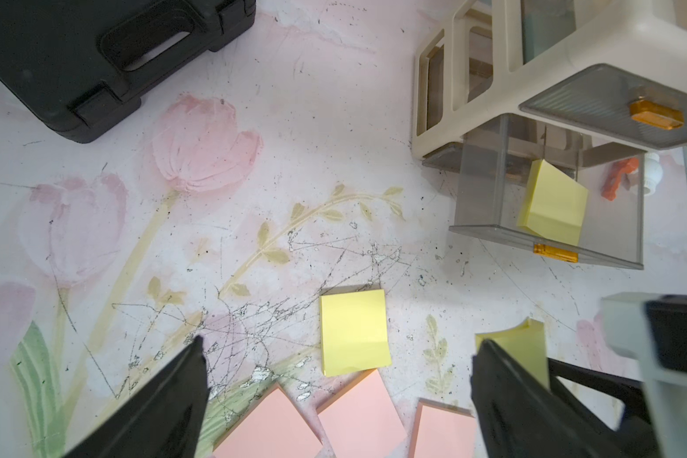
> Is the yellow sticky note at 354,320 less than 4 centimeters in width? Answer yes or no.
No
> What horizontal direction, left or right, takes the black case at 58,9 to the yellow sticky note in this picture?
Right
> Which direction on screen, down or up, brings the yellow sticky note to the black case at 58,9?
Up
